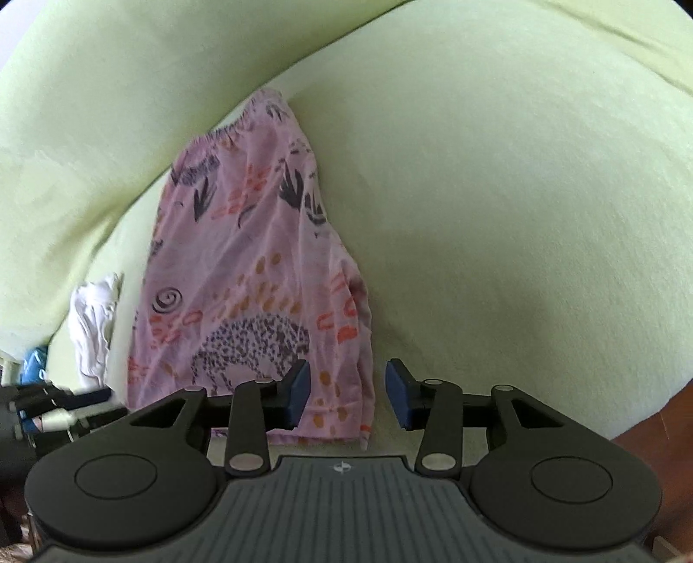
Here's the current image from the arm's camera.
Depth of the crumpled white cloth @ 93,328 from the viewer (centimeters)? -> Somewhere near 35.3 centimeters.
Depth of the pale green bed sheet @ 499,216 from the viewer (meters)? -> Somewhere near 0.152 meters.
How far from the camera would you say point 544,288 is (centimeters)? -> Close to 13.2 centimeters.
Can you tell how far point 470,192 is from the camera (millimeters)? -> That's 164 millimeters.
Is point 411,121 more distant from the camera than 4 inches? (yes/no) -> Yes
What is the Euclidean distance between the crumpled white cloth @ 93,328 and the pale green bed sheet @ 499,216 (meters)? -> Roughly 0.485 meters in a straight line.
